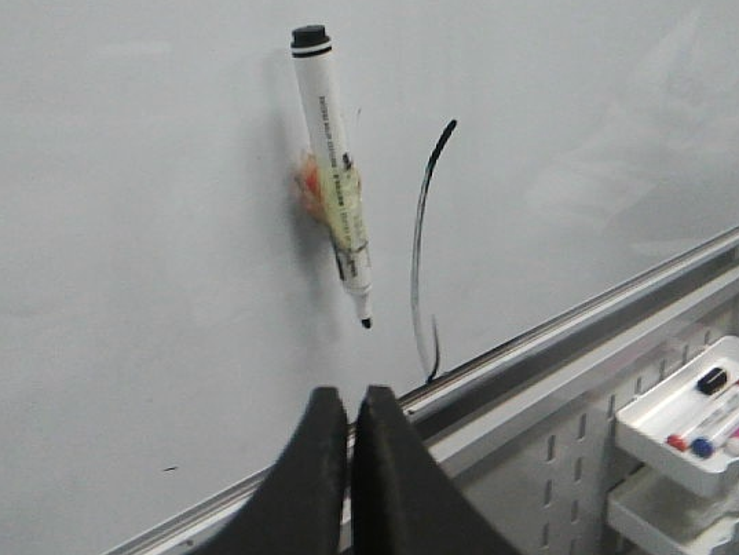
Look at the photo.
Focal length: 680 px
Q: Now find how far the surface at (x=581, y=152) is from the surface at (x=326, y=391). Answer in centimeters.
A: Roughly 34.5cm.
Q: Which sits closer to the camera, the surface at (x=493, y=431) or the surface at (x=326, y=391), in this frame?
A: The closer one is the surface at (x=326, y=391).
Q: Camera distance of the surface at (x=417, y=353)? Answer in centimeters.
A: Its depth is about 37.3cm.
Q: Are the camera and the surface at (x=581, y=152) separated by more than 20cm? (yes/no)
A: yes
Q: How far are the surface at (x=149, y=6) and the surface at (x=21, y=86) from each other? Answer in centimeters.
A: Approximately 4.9cm.
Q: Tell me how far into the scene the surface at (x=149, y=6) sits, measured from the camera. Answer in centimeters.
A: 22.2cm, roughly.
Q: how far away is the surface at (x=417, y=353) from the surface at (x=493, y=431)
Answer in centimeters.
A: I get 10.1cm.
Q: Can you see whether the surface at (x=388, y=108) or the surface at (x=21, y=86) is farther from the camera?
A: I think the surface at (x=388, y=108).
